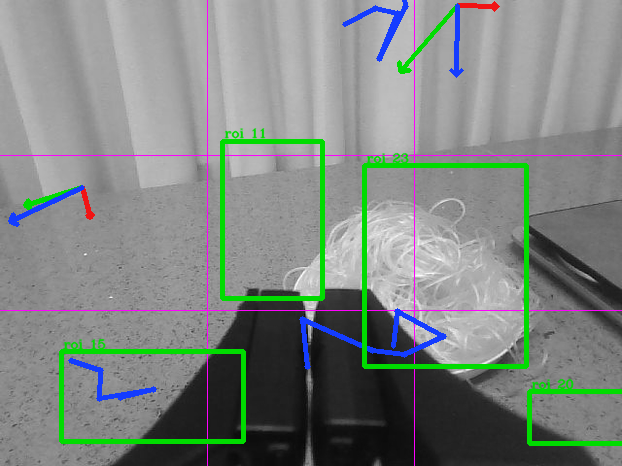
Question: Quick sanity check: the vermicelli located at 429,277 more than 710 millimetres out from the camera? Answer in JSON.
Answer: {"estimate": false}

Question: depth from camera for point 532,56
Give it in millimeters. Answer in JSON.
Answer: {"estimate_mm": 765}

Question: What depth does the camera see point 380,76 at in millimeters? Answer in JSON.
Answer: {"estimate_mm": 724}

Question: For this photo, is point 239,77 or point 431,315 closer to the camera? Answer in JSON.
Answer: {"estimate": "point 431,315"}

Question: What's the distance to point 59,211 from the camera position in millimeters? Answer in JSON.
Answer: {"estimate_mm": 643}

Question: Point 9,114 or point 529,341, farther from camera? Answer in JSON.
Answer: {"estimate": "point 9,114"}

